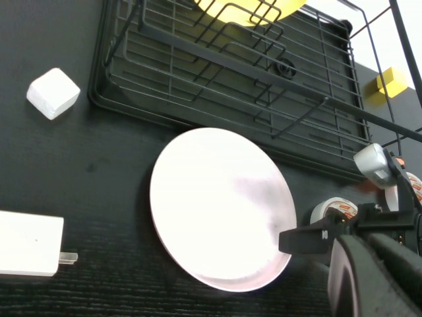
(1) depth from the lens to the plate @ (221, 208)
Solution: About 474 mm
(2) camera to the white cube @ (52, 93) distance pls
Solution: About 408 mm
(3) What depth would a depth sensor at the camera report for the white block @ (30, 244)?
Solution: About 336 mm
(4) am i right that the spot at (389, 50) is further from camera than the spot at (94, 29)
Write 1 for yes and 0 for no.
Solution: 1
